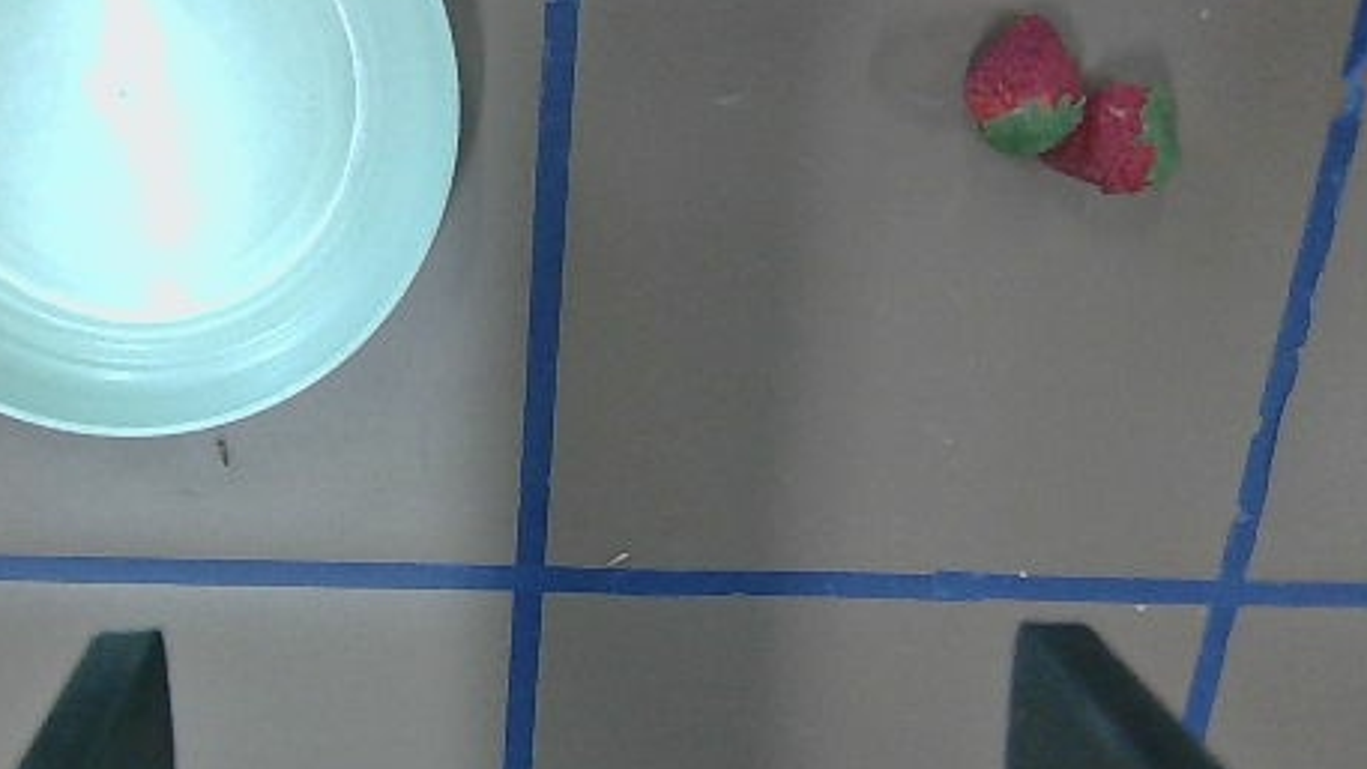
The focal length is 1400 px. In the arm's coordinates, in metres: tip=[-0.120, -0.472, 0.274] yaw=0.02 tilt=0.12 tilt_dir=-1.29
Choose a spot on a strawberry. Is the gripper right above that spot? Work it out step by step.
Strawberry: pixel (1024, 79)
Spot straight below the gripper: (516, 155)
Offset right in the picture: about 0.141 m
Offset up in the picture: about 0.024 m
Picture right, in the arm's axes = (cos(yaw), sin(yaw)) = (cos(0.02), sin(0.02)) = (1.000, 0.020)
Picture up, in the arm's axes = (-sin(yaw), cos(yaw)) = (-0.020, 1.000)
Move = offset right * picture right + offset up * picture up = 0.141 * (1.000, 0.020) + 0.024 * (-0.020, 1.000) = (0.141, 0.027) m
New position = tip + move = (-0.120, -0.472) + (0.141, 0.027) = (0.021, -0.445) m
Length of the move = sqrt(0.141^2 + 0.027^2) = 0.144 m
Lined up (within 0.02 m)? 0.144 >= 0.02, so no
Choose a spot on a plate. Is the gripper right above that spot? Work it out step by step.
Plate: pixel (100, 58)
Spot straight below the gripper: (516, 155)
Offset right in the picture: about -0.119 m
Offset up in the picture: about 0.032 m
Picture right, in the arm's axes = (cos(yaw), sin(yaw)) = (cos(0.02), sin(0.02)) = (1.000, 0.020)
Picture up, in the arm's axes = (-sin(yaw), cos(yaw)) = (-0.020, 1.000)
Move = offset right * picture right + offset up * picture up = -0.119 * (1.000, 0.020) + 0.032 * (-0.020, 1.000) = (-0.120, 0.030) m
New position = tip + move = (-0.120, -0.472) + (-0.120, 0.030) = (-0.240, -0.442) m
Length of the move = sqrt((-0.120)^2 + 0.030^2) = 0.124 m
Lined up (within 0.02 m)? 0.124 >= 0.02, so no
